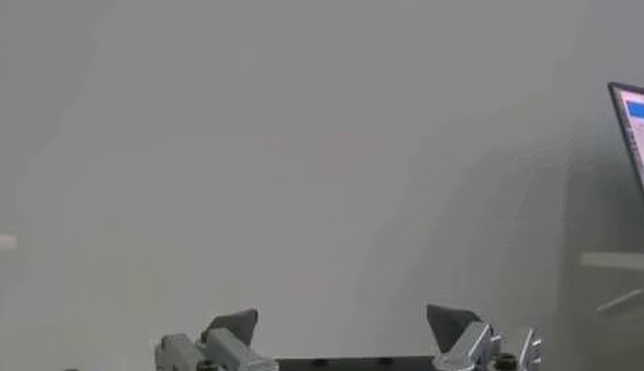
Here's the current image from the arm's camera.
- How much extra depth does the spot at pixel (516, 42) have over the spot at pixel (59, 156)? Report lengths in inches. Leave out the unit.
= 5.2
- Determine whether the spot at pixel (254, 158) is located at a distance greater than 16 in from the camera. Reply YES or NO.
= YES
- For the log: distance between the spot at pixel (59, 156) and the spot at pixel (516, 42)? Report lengths in inches. Leave out the unit.
= 25.1
- In this image, is the spot at pixel (375, 62) over 10 in away from the camera? Reply YES or NO.
= YES
- Find the real distance, not the image one, between the spot at pixel (375, 62) and the spot at pixel (595, 218). Report lengths in inches. Leave out the unit.
= 16.0
- What's the camera's distance to the spot at pixel (25, 278)? Report lengths in inches. Leave out the unit.
= 21.1
- Tell me the distance from the camera to the spot at pixel (576, 342). Report lengths in inches. Leave out the unit.
= 25.5
- Work out how far the spot at pixel (595, 218) is from the camera's viewpoint. Report lengths in inches. Leave out the unit.
= 26.8
